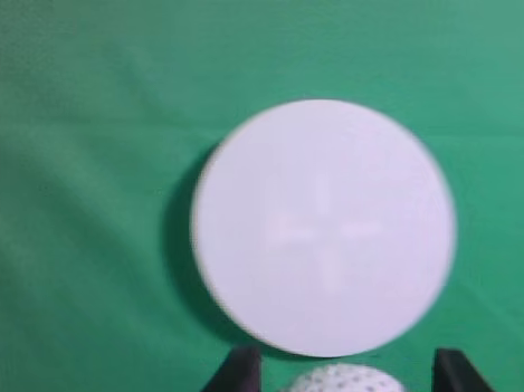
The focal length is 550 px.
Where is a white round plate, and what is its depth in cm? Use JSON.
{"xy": [324, 212], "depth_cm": 25.8}
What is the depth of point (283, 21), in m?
0.26
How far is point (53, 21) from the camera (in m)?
0.27
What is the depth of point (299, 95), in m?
0.26
